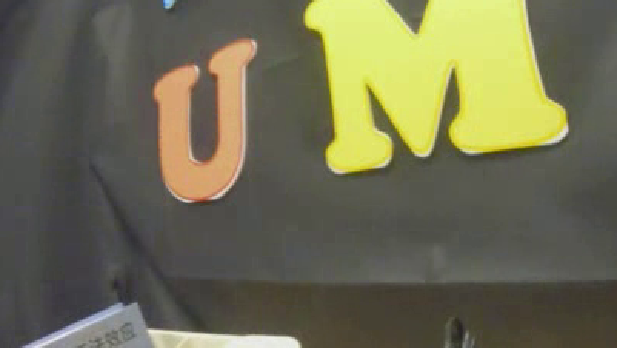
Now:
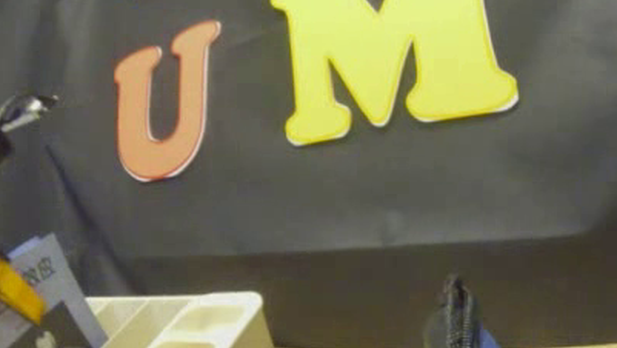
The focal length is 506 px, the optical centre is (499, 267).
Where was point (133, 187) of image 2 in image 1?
[177, 208]
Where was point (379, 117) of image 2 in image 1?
[421, 147]
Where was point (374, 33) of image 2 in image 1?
[413, 55]
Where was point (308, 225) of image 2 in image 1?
[353, 256]
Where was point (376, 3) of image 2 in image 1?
[413, 24]
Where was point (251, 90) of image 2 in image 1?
[289, 113]
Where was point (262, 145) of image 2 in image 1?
[303, 172]
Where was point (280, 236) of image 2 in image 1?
[324, 266]
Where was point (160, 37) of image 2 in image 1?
[197, 56]
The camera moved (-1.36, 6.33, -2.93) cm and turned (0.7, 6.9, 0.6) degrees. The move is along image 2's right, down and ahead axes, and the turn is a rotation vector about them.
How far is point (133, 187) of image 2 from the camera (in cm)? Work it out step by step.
In image 1: (177, 208)
Lens distortion: too large to triangulate
Depth ≈ 80.3 cm
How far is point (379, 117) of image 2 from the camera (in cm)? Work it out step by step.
In image 1: (421, 147)
Lens distortion: too large to triangulate
Depth ≈ 64.7 cm
